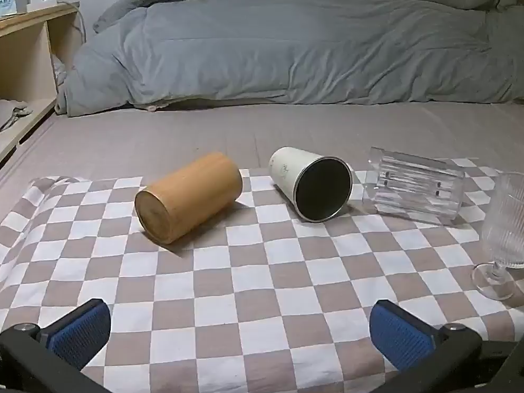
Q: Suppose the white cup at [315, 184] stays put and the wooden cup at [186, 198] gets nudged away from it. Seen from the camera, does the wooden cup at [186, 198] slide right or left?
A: left
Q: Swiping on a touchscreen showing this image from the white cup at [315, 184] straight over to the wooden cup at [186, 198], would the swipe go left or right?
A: left
